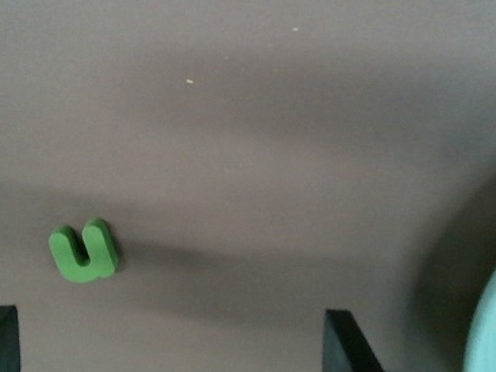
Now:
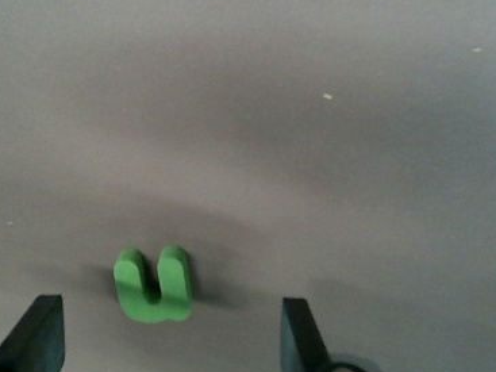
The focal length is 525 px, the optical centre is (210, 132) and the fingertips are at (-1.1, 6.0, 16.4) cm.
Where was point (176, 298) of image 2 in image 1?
[102, 259]
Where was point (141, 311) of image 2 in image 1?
[76, 273]
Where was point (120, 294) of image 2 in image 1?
[57, 261]
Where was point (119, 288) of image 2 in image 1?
[56, 257]
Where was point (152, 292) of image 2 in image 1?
[82, 256]
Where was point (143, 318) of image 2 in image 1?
[79, 279]
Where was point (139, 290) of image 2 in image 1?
[72, 256]
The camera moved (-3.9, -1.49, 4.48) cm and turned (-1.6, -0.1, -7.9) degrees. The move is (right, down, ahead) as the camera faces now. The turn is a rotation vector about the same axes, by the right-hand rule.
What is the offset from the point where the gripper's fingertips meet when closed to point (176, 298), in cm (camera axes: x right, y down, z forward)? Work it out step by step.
Same point in image 1: (102, 259)
Lens distortion: small
Without the rotation = (102, 259) rotated by (1.6, 0.1, 7.9) degrees = (88, 228)
Parallax in x = 88 - 176 = -88 px
Pixels from centre = 88 - 210 = -122 px
Depth = (focal length * move right - pixels from centre * move ahead) / parallax = (525 * (-3.9) - (-122) * 4.48) / (-88) = (-2047.5 - (-546.56)) / (-88) = -1500.94 / (-88) = 17.1 cm
Right of the camera = (x - centre x) * depth / focal length = (176 - 210) * 17.1 / 525 = -1.1 cm
Down from the camera = (y - centre y) * depth / focal length = (298 - 132) * 17.1 / 525 = 5.4 cm
Offset = (right, down, depth) - fingertips = (-1.1, 5.4, 17.1) - (-1.1, 6.0, 16.4) = (0.0, -0.6, 0.7) cm
Between the fingers? maybe
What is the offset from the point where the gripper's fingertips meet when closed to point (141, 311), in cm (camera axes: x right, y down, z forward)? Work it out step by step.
Same point in image 1: (76, 273)
Lens distortion: small
Without the rotation = (76, 273) rotated by (1.6, 0.1, 7.9) degrees = (61, 238)
Parallax in x = 61 - 141 = -80 px
Pixels from centre = 61 - 210 = -149 px
Depth = (focal length * move right - pixels from centre * move ahead) / parallax = (525 * (-3.9) - (-149) * 4.48) / (-80) = (-2047.5 - (-667.52)) / (-80) = -1379.98 / (-80) = 17.2 cm
Right of the camera = (x - centre x) * depth / focal length = (141 - 210) * 17.2 / 525 = -2.3 cm
Down from the camera = (y - centre y) * depth / focal length = (311 - 132) * 17.2 / 525 = 5.9 cm
Offset = (right, down, depth) - fingertips = (-2.3, 5.9, 17.2) - (-1.1, 6.0, 16.4) = (-1.2, -0.1, 0.8) cm
Between the fingers? maybe
